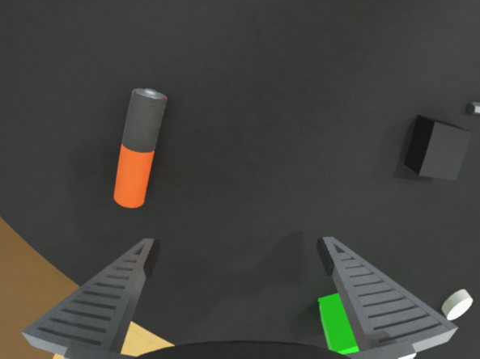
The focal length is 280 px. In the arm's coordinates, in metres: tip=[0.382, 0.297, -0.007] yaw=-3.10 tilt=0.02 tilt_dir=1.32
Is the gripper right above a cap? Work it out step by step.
Cap: pixel (456, 304)
Going straight down, the gripper lands at: (238, 219)
Error right in the picture ≈ 0.177 m
Error up in the picture ≈ -0.092 m
Picture right, in the arm's axes = (cos(yaw), sin(yaw)) = (cos(-3.10), sin(-3.10)) = (-0.999, -0.042)
Picture up, in the arm's axes = (-sin(yaw), cos(yaw)) = (0.042, -0.999)
Move = error right · picture right + error up · picture up = 0.177 · (-0.999, -0.042) + (-0.092) · (0.042, -0.999) = (-0.181, 0.084) m
Goal = tip + move = (0.382, 0.297) + (-0.181, 0.084) = (0.201, 0.381) m
Distance to move = √((-0.181)² + 0.084²) = 0.200 m
Lined up (within 0.02 m)? 0.200 ≥ 0.02, so no
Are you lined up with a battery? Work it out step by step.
Battery: pixel (138, 145)
Going straight down, the gripper lands at: (238, 219)
Error right in the picture ≈ -0.038 m
Error up in the picture ≈ 0.043 m
Picture right, in the arm's axes = (cos(yaw), sin(yaw)) = (cos(-3.10), sin(-3.10)) = (-0.999, -0.042)
Picture up, in the arm's axes = (-sin(yaw), cos(yaw)) = (0.042, -0.999)
Move = error right · picture right + error up · picture up = -0.038 · (-0.999, -0.042) + 0.043 · (0.042, -0.999) = (0.040, -0.041) m
Goal = tip + move = (0.382, 0.297) + (0.040, -0.041) = (0.422, 0.256) m
Distance to move = √(0.040² + (-0.041)²) = 0.057 m
Lined up (within 0.02 m)? 0.057 ≥ 0.02, so no
